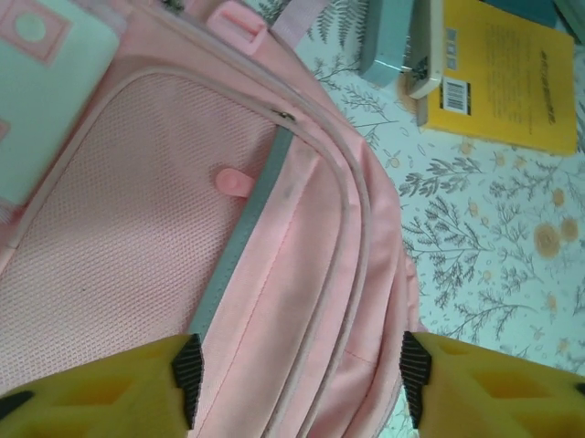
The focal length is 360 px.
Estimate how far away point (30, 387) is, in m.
0.066
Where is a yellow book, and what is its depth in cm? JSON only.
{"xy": [505, 91], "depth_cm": 37.0}
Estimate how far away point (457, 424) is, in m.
0.064
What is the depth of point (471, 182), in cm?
35.9
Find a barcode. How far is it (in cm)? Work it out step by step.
Pixel: (453, 87)
Endpoints: (455, 79), (455, 111)
Apparent span = 111 - 79 = 32 px
Actual span ≈ 3.2 cm
Depth = focal length × actual span / apparent span = 360 × 3.2 / 32 = 36.0 cm
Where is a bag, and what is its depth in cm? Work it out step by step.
Pixel: (212, 203)
Endpoints: (19, 219), (399, 219)
Apparent span = 399 - 19 = 380 px
Actual span ≈ 21.4 cm
Depth = focal length × actual span / apparent span = 360 × 21.4 / 380 = 20.3 cm
